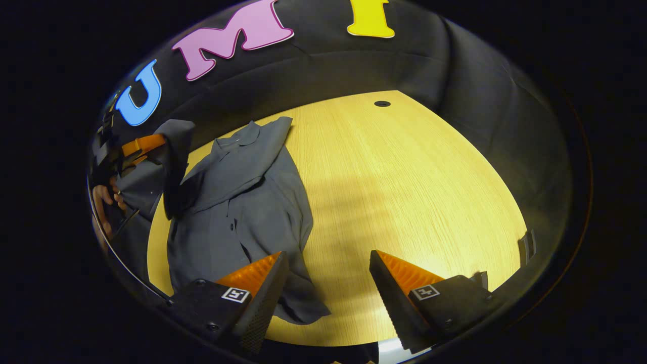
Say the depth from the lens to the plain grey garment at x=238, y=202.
29.0 centimeters
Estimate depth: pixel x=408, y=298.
6.0 centimeters
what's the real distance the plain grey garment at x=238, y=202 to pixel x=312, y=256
19.1 centimeters
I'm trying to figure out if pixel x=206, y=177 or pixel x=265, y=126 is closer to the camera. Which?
pixel x=206, y=177
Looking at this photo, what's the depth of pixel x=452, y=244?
16.0 centimeters
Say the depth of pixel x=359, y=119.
40.6 centimeters
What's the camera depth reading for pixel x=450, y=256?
15.1 centimeters
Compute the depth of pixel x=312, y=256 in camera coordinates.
20.5 centimeters
